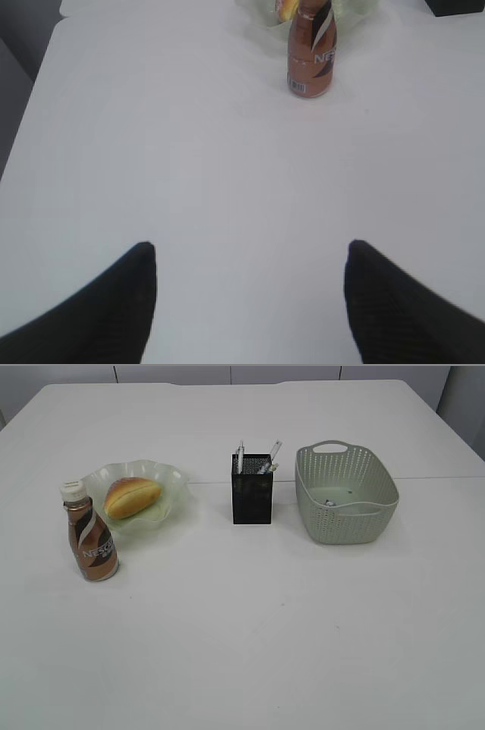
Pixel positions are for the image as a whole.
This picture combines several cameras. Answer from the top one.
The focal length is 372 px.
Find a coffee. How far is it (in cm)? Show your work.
Pixel: (310, 60)
Edges: (288, 48), (335, 49)
Size in pixels = sqrt((335 - 288)**2 + (49 - 48)**2) = 47 px
Physical size ~ 5.5 cm
Distance = focal length * physical size / size in pixels = 372 * 5.5 / 47 = 43.5 cm
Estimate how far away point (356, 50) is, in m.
0.529
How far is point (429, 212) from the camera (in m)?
0.370
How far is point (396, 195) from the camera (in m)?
0.384
